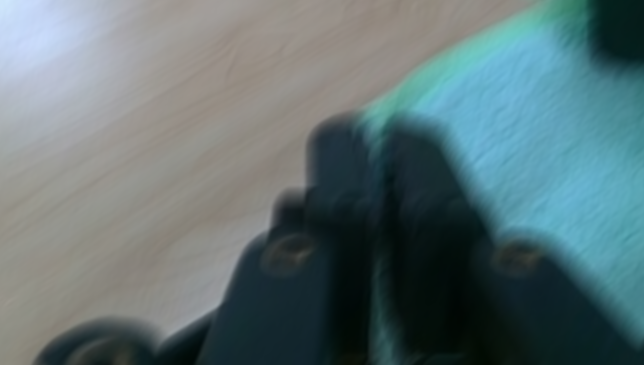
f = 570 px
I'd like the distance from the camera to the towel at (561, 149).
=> 5.3 inches
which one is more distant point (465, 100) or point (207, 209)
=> Point (207, 209)
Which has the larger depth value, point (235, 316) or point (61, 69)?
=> Point (61, 69)
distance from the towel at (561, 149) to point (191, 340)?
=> 3.9 inches
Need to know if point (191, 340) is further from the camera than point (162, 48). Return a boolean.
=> False
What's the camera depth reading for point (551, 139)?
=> 5.2 inches
